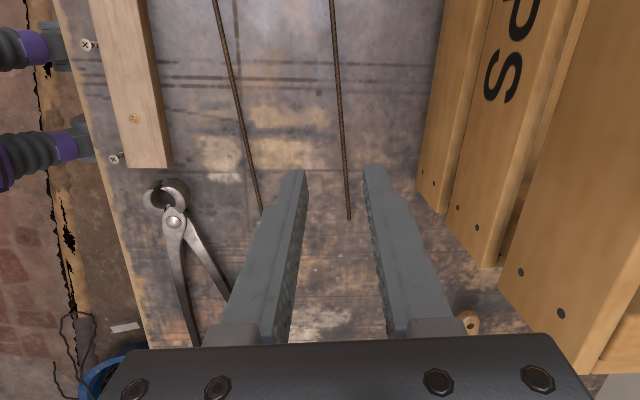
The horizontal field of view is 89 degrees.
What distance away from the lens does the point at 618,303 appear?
0.366 feet

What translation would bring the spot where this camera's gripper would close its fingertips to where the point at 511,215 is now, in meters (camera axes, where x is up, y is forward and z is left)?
(-0.018, 0.012, -0.098)

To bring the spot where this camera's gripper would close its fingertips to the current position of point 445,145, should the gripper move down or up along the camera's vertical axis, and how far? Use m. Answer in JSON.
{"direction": "up", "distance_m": 0.030}

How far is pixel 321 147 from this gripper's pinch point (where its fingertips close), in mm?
134

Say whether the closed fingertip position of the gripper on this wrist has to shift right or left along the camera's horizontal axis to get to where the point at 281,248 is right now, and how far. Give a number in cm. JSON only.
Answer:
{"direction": "left", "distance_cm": 2.1}

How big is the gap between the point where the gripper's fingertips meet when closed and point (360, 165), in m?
0.14

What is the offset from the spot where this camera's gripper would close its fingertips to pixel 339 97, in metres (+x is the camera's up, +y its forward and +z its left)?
(0.077, 0.106, -0.009)

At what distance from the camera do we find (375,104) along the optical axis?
0.927 ft

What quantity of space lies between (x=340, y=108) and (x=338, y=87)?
17 millimetres

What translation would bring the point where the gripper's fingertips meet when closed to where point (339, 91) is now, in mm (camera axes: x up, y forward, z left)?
(81, 104, -9)

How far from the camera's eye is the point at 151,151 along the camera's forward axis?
0.27 meters

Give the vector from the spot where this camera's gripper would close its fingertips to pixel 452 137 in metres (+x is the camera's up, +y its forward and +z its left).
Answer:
(0.034, 0.058, -0.084)

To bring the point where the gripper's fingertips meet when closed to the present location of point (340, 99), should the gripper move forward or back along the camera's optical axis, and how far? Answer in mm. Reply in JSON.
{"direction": "forward", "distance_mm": 108}

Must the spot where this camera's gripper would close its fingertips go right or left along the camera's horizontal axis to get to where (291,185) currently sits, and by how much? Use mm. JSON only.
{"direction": "left", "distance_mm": 21}

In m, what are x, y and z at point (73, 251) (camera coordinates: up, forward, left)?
(-0.229, 1.439, 1.094)

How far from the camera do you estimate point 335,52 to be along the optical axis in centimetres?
25.9

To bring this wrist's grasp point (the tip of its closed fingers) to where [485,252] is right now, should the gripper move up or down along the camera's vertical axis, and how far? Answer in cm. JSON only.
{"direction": "down", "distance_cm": 4.0}

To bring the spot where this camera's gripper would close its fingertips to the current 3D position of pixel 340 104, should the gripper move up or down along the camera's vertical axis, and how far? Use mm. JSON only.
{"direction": "up", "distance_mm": 72}
